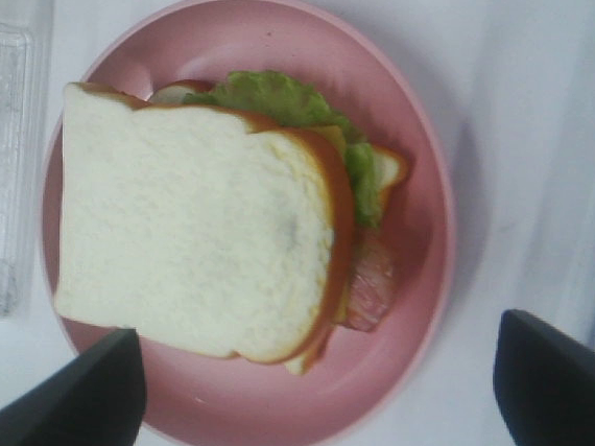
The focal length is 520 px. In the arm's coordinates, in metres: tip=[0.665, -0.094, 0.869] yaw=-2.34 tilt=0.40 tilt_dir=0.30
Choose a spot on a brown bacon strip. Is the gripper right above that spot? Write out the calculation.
Brown bacon strip: pixel (366, 288)
Going straight down, the gripper lands at: (384, 263)
Gap right in the image ~ -0.007 m
Gap up in the image ~ -0.011 m
Image right, in the arm's axes = (cos(yaw), sin(yaw)) = (cos(-2.34), sin(-2.34)) = (-0.696, -0.718)
Image up, in the arm's axes = (-sin(yaw), cos(yaw)) = (0.718, -0.696)
Move = gap right * image right + gap up * image up = -0.007 * (-0.696, -0.718) + (-0.011) * (0.718, -0.696) = (-0.003, 0.013) m
New position = tip + move = (0.665, -0.094) + (-0.003, 0.013) = (0.662, -0.081) m
Length of the move = sqrt((-0.003)**2 + 0.013**2) = 0.013 m
Lined up (within 0.02 m)? 0.013 < 0.02, so yes
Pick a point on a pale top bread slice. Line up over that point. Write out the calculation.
Pale top bread slice: pixel (190, 230)
Going straight down, the gripper lands at: (384, 263)
Gap right in the image ~ -0.075 m
Gap up in the image ~ 0.011 m
Image right, in the arm's axes = (cos(yaw), sin(yaw)) = (cos(-2.34), sin(-2.34)) = (-0.696, -0.718)
Image up, in the arm's axes = (-sin(yaw), cos(yaw)) = (0.718, -0.696)
Move = gap right * image right + gap up * image up = -0.075 * (-0.696, -0.718) + 0.011 * (0.718, -0.696) = (0.060, 0.046) m
New position = tip + move = (0.665, -0.094) + (0.060, 0.046) = (0.725, -0.048) m
Length of the move = sqrt(0.060**2 + 0.046**2) = 0.076 m
Lined up to begin with (within 0.02 m)? 0.076 >= 0.02, so no
